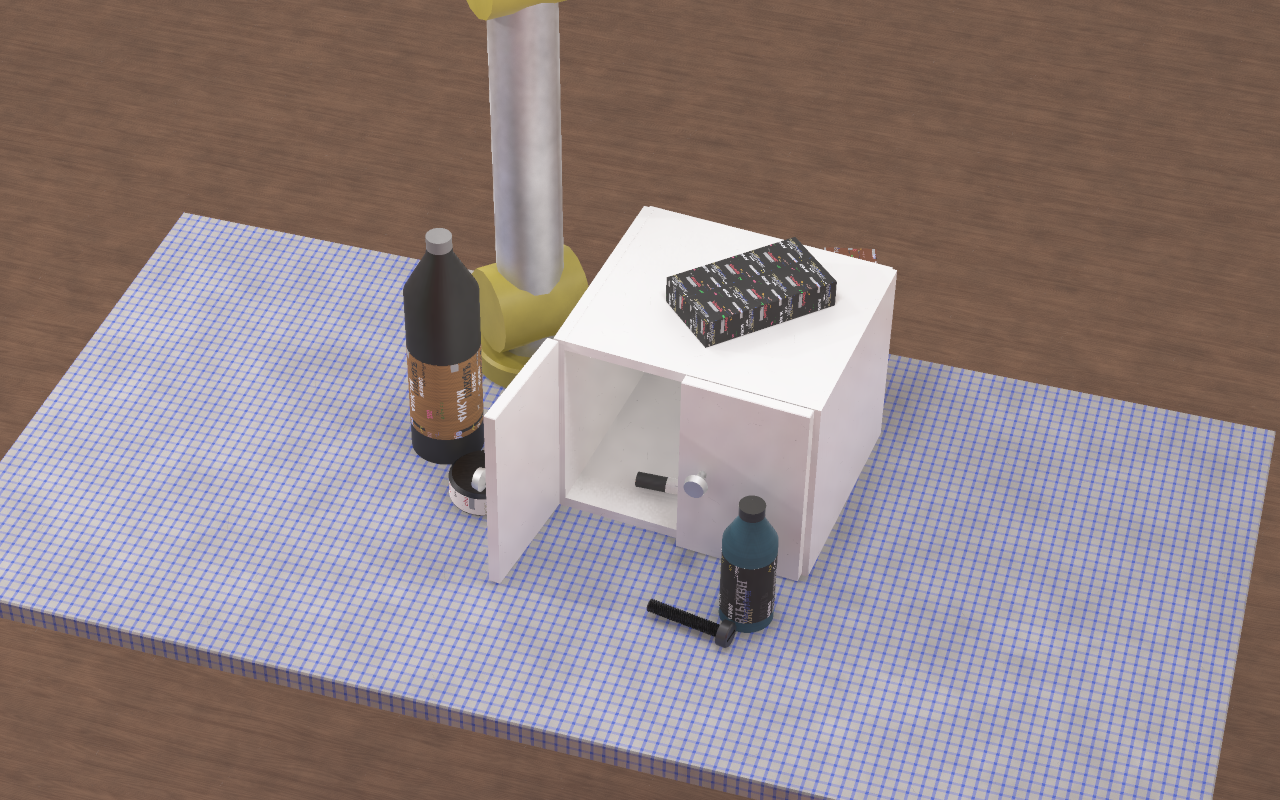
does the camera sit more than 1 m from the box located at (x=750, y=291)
Yes
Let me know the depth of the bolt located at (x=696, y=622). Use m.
2.85 m
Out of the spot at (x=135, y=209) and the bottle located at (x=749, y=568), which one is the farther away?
The spot at (x=135, y=209)
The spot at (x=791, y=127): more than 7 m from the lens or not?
No
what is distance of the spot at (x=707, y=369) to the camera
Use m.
2.83 m
